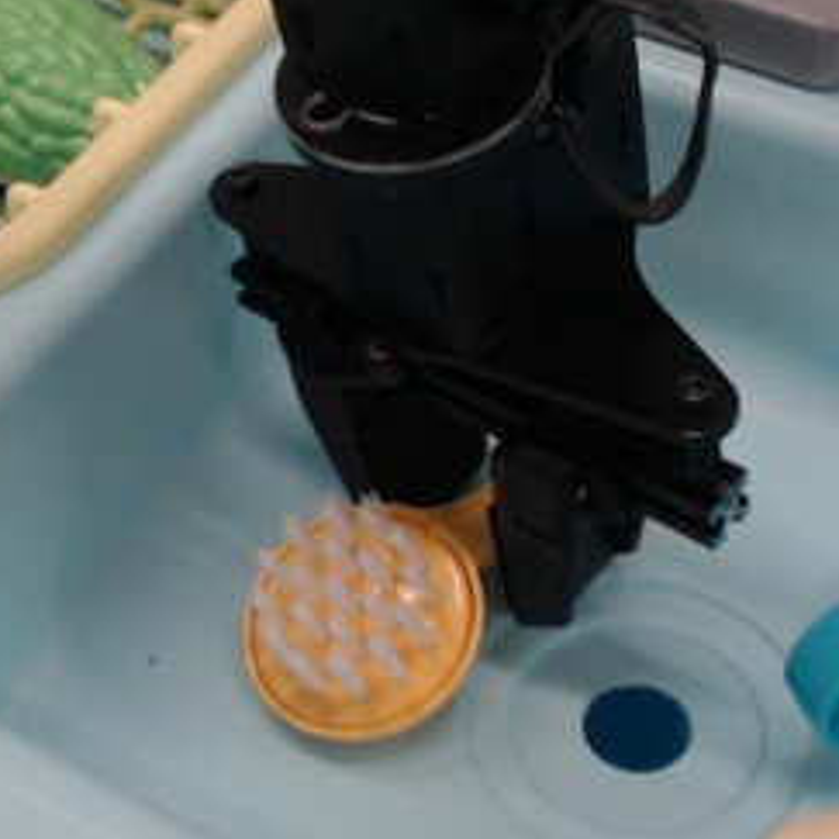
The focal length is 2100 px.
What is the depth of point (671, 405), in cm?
30.7
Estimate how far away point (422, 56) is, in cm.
28.0
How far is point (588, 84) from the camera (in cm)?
31.3
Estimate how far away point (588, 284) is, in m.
0.33
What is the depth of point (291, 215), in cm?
34.9
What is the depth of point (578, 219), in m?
0.33
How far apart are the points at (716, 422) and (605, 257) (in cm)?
3.9
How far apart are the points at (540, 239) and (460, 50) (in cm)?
4.6
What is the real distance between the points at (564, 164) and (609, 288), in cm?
2.2
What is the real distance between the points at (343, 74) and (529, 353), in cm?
5.6
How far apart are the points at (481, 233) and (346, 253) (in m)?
0.03
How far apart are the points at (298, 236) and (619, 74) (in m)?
0.06
